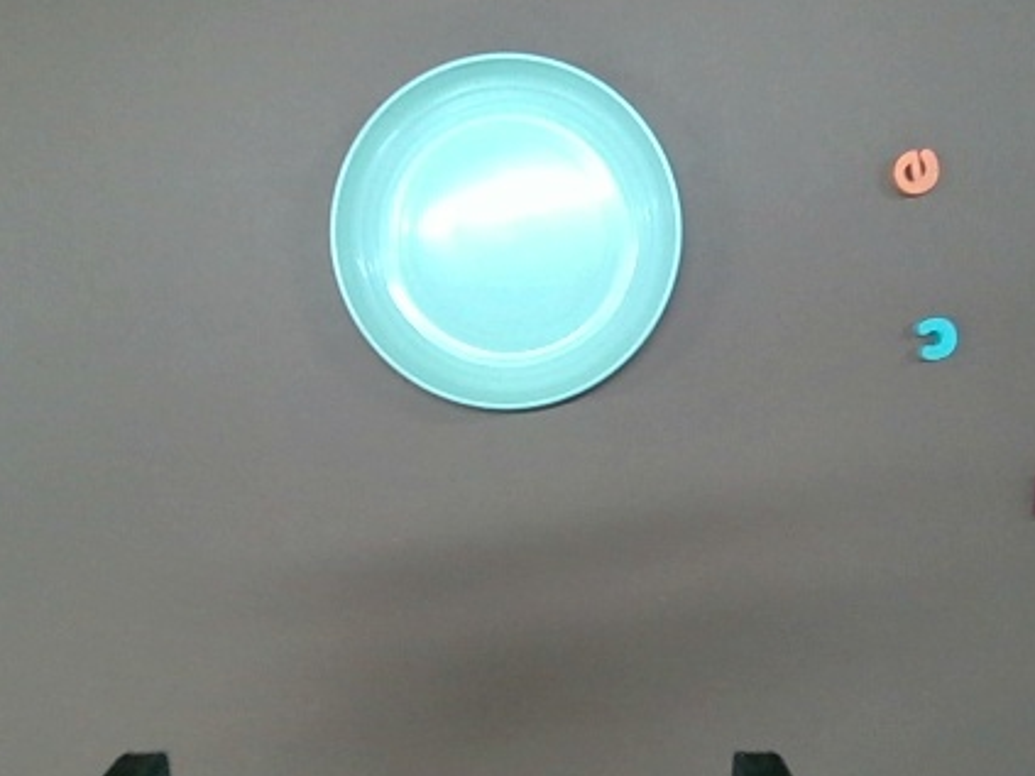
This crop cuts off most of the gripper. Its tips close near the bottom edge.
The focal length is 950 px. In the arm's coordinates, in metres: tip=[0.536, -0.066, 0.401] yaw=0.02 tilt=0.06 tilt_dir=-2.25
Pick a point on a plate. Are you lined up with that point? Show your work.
Plate: at (502, 197)
Where the gripper would land: (524, 427)
Gap right in the picture ≈ -0.010 m
Gap up in the picture ≈ 0.135 m
Picture right, in the arm's axes = (cos(yaw), sin(yaw)) = (cos(0.02), sin(0.02)) = (1.000, 0.020)
Picture up, in the arm's axes = (-sin(yaw), cos(yaw)) = (-0.020, 1.000)
Move = gap right × picture right + gap up × picture up = -0.010 × (1.000, 0.020) + 0.135 × (-0.020, 1.000) = (-0.013, 0.135) m
New position = tip + move = (0.536, -0.066) + (-0.013, 0.135) = (0.523, 0.069) m
Distance to move = √((-0.013)² + 0.135²) = 0.136 m
Lined up (within 0.02 m)? 0.136 ≥ 0.02, so no
